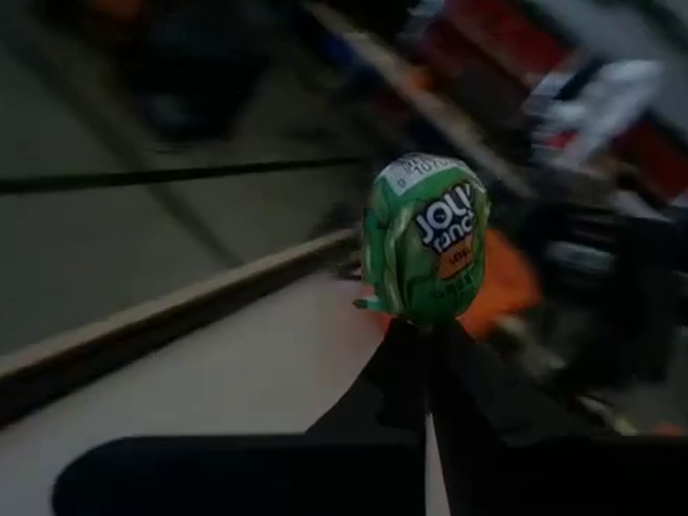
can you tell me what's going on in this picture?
a dark gripper is at the bottom of the frame with a green-wrapped jolly rancher lollipop at its tips, over a pale surface with a dark, blurry cluttered background.

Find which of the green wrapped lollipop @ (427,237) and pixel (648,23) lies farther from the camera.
Pixel (648,23).

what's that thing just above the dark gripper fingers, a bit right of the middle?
it's a jolly rancher lollipop in a green wrapper.

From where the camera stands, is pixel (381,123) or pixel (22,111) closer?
Pixel (22,111).

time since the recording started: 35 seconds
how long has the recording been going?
35 seconds

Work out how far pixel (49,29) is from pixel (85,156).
1.07 meters.

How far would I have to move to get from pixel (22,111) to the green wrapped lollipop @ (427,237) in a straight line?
2.21 meters.

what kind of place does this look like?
it looks like a dim, cluttered indoor space with a pale flat surface in the foreground, though the background is too blurry to say more.

